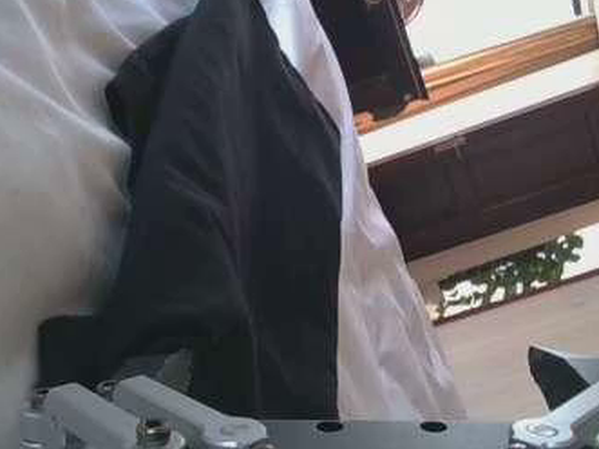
- Guess how far the spot at column 541, row 317 is from the lens. In metres, please.
- About 4.54 meters.
- Which is farther out, the spot at column 496, row 294 or the spot at column 513, row 404?
- The spot at column 496, row 294.
- I want to know how far the spot at column 373, row 227 is from the camera. In metres, please.
- About 0.77 meters.
- how far away is the spot at column 458, row 51 from the camera in this shot
In metres, please.
- About 5.06 meters.
- Check if the spot at column 429, row 221 is closer to camera than the spot at column 288, row 162.
- No.
